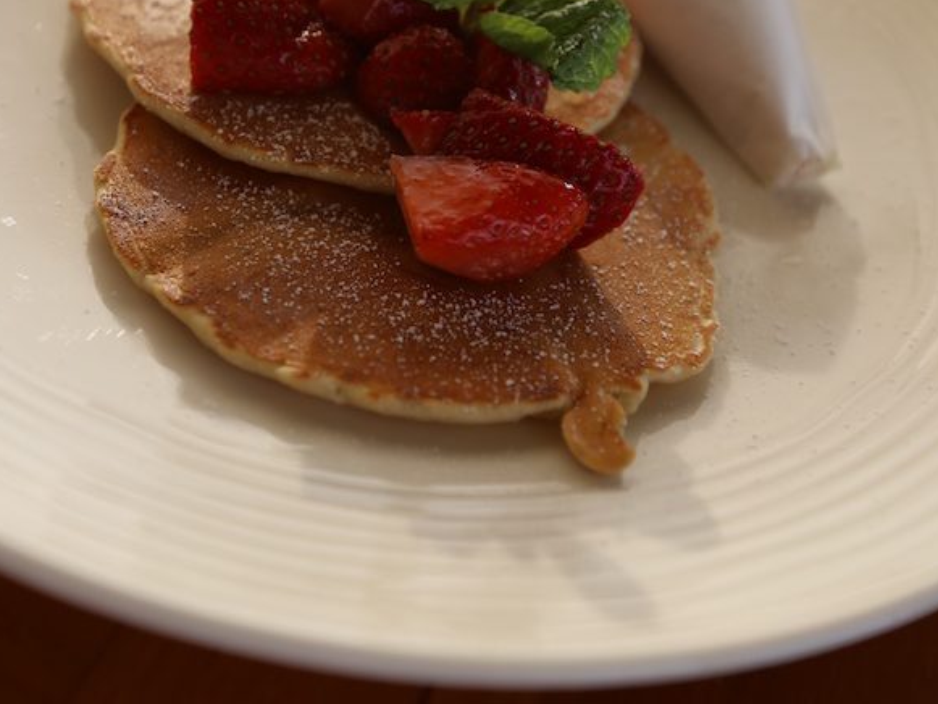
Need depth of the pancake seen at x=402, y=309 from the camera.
13.5 inches
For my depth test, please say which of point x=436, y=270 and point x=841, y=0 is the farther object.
point x=841, y=0
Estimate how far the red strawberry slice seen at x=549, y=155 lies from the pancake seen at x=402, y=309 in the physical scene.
1.5 inches
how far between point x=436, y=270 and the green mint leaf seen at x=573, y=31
2.1 inches
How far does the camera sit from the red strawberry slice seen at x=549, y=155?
13.8 inches
